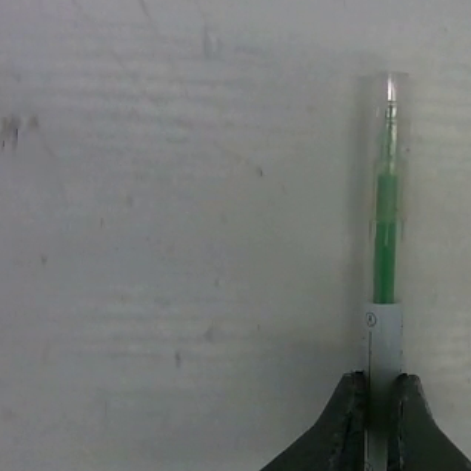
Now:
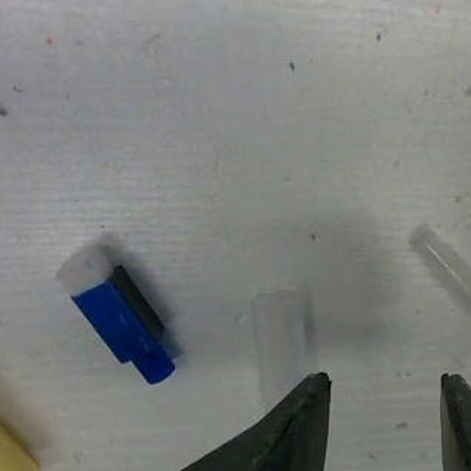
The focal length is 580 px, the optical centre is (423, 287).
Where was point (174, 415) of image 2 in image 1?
out of view
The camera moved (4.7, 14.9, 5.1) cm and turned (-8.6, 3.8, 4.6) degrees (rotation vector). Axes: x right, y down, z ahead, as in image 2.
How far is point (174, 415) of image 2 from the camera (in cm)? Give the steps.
Same point in image 1: out of view, so can't triangulate
Depth by eye ~ 17.9 cm
